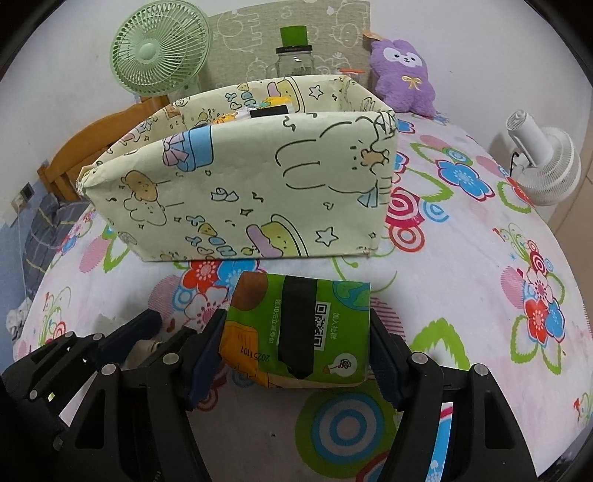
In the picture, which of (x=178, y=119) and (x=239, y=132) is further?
(x=178, y=119)

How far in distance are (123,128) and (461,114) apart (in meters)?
1.039

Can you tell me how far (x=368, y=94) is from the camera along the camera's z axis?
0.342 ft

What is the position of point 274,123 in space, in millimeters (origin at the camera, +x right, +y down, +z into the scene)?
(-8, -52, 80)

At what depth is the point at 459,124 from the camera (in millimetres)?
467

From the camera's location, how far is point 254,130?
8.2 cm

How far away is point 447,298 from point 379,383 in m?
0.083

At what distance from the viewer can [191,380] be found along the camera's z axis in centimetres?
6.5

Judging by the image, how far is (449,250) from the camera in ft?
0.485

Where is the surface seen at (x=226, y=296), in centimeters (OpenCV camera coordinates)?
(-4.5, 2.8, 14.5)

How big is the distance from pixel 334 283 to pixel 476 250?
0.134 m

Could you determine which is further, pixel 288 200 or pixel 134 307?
pixel 134 307

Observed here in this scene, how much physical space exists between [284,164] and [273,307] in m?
0.068

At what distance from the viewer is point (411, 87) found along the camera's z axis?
1.057 feet

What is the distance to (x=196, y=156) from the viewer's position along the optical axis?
9.0 cm

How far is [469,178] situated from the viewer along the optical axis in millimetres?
207

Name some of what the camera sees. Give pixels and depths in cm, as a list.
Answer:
- fabric bin (259, 193): 10.9 cm
- green tissue pack (297, 326): 10.3 cm

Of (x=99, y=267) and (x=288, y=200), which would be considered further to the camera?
(x=99, y=267)
